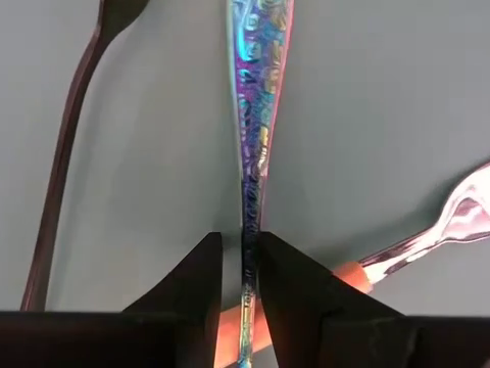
Query: Does the gripper lie to the left of the silver fork seen at (486, 208)? True or false?
Result: True.
Query: With a reach of 30 mm from the fingertips, would the gripper be able to touch the iridescent utensil handle seen at (259, 19) without moving the arm? True or false?
Result: False.
Query: To be placed on the silver fork seen at (486, 208), does the iridescent utensil handle seen at (259, 19) have to go down or up in the frame?
Result: down
